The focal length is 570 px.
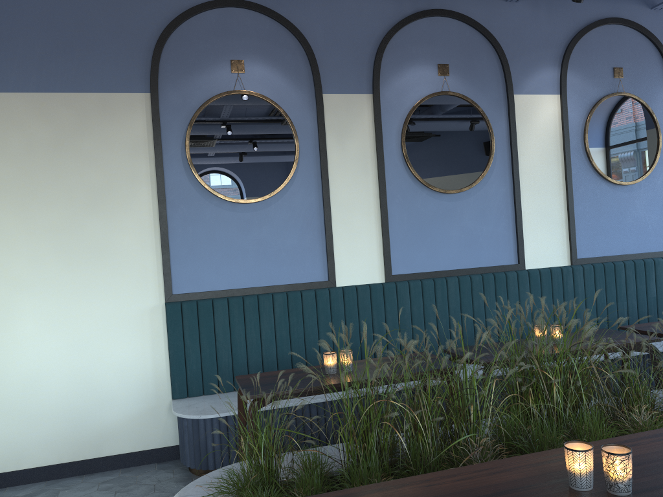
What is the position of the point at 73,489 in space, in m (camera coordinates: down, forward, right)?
(1.59, 3.78, -1.70)

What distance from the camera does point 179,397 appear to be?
4.14 m

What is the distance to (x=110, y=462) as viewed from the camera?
406cm

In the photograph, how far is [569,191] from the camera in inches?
201

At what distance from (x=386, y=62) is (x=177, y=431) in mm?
3303

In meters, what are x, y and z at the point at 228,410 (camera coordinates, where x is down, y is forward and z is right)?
(1.06, 3.77, -0.67)

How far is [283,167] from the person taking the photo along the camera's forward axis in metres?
4.43

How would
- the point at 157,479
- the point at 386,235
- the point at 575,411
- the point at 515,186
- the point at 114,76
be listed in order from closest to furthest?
the point at 575,411 → the point at 157,479 → the point at 114,76 → the point at 386,235 → the point at 515,186

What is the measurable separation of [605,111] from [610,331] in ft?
7.54

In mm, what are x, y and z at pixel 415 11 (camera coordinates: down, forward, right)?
(-1965, 4754, 694)

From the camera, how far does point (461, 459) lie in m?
2.34

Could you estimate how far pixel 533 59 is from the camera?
5.06 m

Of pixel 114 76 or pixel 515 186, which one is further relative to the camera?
pixel 515 186

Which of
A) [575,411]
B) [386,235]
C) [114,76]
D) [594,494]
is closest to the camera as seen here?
[594,494]

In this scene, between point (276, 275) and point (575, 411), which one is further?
point (276, 275)

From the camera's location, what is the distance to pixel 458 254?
4843mm

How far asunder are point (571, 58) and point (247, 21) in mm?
2913

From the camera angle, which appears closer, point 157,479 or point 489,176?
point 157,479

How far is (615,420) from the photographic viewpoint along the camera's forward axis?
2.80 meters

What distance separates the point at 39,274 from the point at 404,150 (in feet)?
9.45

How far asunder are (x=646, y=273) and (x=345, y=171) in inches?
118

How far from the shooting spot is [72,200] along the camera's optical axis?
13.2 feet

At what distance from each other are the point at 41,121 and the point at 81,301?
128 cm
